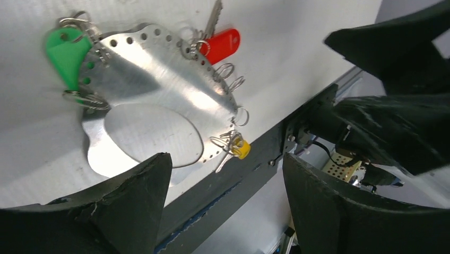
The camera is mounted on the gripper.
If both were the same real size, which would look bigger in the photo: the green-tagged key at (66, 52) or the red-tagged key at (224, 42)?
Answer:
the green-tagged key
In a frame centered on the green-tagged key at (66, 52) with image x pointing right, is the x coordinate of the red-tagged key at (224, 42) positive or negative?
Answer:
positive
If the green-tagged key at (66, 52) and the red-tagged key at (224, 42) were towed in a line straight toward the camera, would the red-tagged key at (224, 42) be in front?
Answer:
no
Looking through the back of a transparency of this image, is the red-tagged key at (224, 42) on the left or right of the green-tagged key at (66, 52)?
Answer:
left
